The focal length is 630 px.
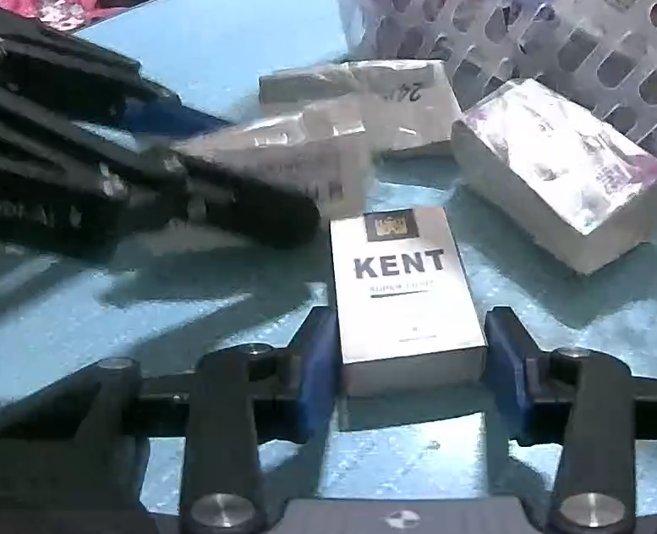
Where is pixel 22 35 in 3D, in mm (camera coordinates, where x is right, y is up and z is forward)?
(-112, 77, 195)

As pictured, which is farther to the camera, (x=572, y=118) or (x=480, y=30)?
(x=480, y=30)

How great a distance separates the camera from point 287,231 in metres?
0.185

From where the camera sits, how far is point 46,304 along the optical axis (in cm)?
20.0

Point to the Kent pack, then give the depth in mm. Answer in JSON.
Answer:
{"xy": [402, 294], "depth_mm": 145}

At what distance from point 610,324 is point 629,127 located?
7.3 centimetres

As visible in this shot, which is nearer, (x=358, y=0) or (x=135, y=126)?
(x=135, y=126)

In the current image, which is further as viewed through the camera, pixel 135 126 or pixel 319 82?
pixel 319 82

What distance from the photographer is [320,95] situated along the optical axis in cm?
23.3

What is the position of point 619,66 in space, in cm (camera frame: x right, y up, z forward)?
(9.5, 6.4, 18.3)

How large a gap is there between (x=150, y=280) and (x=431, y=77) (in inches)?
4.91

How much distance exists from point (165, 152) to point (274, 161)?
3.4cm

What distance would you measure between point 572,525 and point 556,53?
0.184m

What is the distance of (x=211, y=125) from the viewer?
204 mm

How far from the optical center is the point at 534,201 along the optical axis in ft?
0.589

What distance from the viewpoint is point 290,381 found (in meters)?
0.103

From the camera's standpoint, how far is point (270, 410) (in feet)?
0.329

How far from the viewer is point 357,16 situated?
0.917 ft
